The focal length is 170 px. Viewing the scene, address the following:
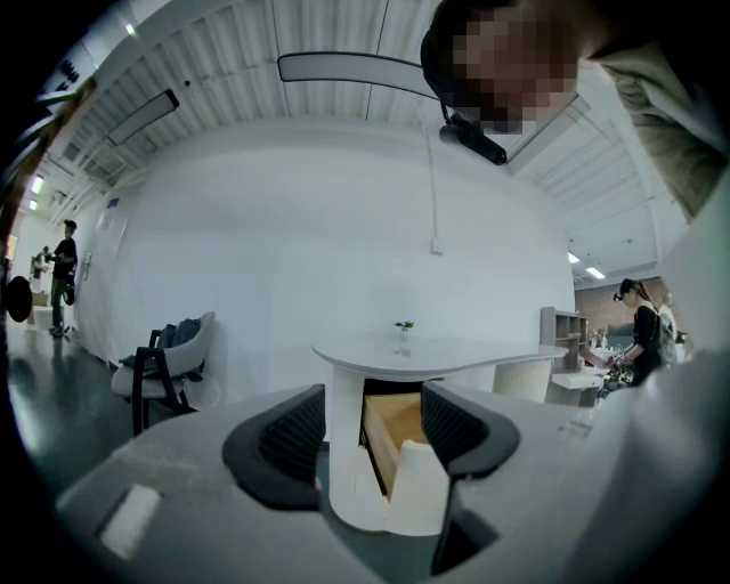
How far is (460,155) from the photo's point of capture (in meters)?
1.20

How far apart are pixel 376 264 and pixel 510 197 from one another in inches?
59.94

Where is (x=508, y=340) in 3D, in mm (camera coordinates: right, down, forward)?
(1018, 329, 1037)

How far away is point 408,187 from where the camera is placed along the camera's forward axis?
1064 millimetres

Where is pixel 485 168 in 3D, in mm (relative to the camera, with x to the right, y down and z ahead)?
(1109, -1221, 1229)

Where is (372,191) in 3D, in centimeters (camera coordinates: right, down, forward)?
(2.1, -68.7, 102.2)

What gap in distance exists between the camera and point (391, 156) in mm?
1084

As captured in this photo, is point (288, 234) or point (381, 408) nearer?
point (381, 408)

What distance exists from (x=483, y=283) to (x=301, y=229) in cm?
122.2

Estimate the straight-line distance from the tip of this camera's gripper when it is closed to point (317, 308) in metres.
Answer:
0.83

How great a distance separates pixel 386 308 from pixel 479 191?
128.6 centimetres

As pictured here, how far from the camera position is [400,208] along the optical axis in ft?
3.39

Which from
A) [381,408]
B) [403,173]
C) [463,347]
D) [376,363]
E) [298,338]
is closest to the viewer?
[376,363]

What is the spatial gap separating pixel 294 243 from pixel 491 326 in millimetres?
1367

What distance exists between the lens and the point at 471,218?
1109mm

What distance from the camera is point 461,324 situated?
39.21 inches

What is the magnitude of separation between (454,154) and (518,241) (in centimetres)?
95.3

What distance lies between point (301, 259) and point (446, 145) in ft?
5.33

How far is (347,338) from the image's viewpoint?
89.6cm

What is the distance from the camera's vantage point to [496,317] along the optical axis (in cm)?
104.2

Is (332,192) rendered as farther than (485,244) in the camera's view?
No

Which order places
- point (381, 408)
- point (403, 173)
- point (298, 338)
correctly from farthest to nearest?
point (403, 173)
point (298, 338)
point (381, 408)

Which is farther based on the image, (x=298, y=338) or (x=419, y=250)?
(x=419, y=250)

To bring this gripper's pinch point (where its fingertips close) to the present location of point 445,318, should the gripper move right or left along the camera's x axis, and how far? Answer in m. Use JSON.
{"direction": "right", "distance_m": 0.453}

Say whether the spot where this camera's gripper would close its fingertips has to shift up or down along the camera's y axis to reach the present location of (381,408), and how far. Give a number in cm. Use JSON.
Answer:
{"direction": "down", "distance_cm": 25.3}

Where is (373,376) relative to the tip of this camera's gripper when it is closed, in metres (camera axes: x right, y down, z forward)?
(0.001, 0.115, 0.225)

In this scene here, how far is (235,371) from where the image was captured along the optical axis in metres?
0.79
